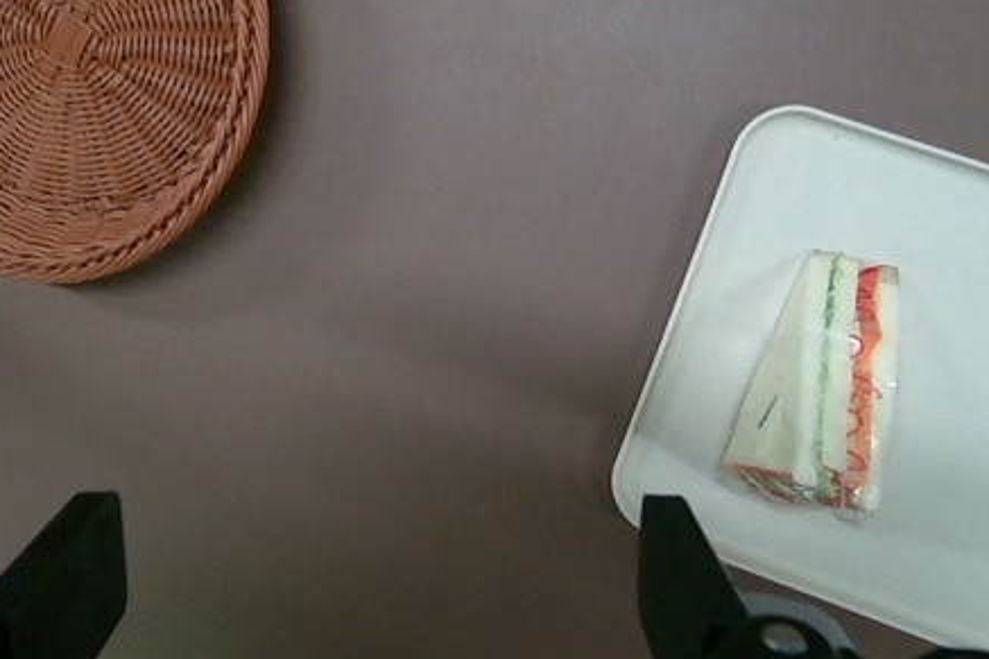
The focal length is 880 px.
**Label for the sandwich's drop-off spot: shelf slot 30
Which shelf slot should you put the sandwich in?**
The sandwich should go in shelf slot 30.

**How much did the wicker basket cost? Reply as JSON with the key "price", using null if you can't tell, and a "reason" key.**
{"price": null, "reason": "The price can't be told from the photo."}

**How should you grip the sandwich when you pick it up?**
Grip it gently by its sides so the soft bread and filling don't get crushed.

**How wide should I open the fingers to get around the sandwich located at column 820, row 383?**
Looks like 7.6 centimeters.

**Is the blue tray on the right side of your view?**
It's on the right, but it's white.

